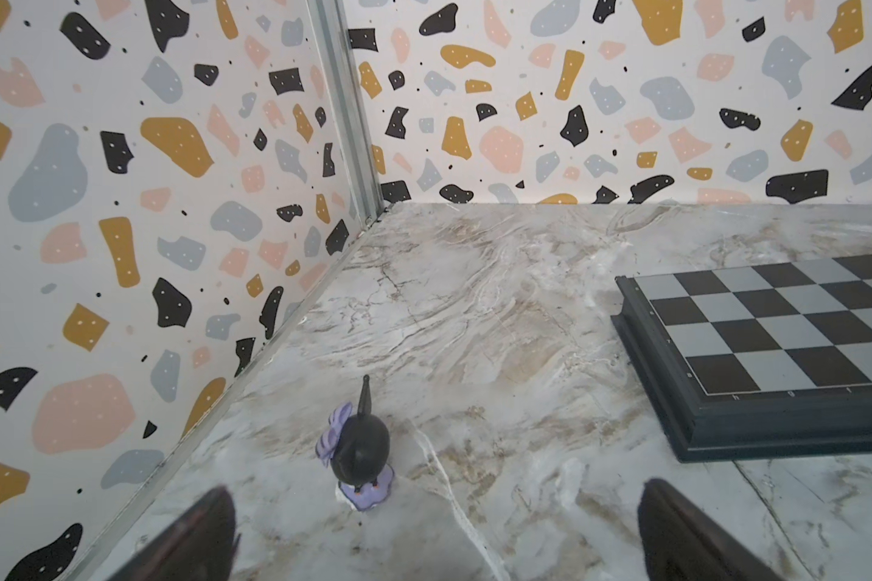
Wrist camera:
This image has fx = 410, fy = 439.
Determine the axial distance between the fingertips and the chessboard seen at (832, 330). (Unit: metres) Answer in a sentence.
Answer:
For the fingertips to be even with the chessboard seen at (832, 330), the arm must advance 0.138 m.
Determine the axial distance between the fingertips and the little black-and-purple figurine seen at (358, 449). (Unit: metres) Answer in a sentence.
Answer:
For the fingertips to be even with the little black-and-purple figurine seen at (358, 449), the arm must advance 0.091 m.
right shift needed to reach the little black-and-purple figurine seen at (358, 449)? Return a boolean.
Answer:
False
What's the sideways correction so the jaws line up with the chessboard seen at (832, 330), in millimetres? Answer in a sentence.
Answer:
The left/right gap between the gripper fingers and the chessboard seen at (832, 330) measures 238 mm right.
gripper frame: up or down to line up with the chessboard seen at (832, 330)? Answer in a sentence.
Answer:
For pointing at the chessboard seen at (832, 330), the required vertical shift in the gripper's frame is down.
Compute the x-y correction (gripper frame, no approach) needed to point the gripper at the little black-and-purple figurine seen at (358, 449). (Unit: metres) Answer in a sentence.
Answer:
Aligning the claw with the little black-and-purple figurine seen at (358, 449) in the gripper's own frame takes 0.039 m left and 0.087 m down.
